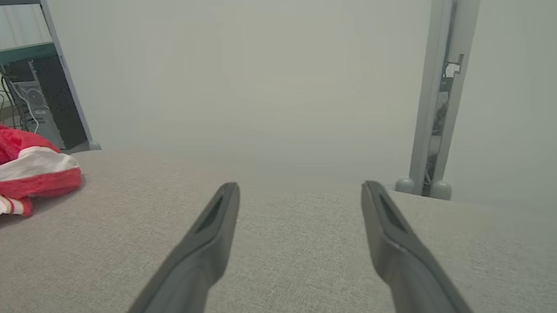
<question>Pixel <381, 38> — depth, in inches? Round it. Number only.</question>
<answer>22</answer>
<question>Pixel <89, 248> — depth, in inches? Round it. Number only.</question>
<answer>12</answer>
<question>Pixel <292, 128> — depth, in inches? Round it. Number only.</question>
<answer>28</answer>
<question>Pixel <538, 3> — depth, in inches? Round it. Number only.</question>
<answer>18</answer>
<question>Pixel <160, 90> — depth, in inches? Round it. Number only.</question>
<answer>32</answer>
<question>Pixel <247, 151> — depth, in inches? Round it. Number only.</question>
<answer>31</answer>
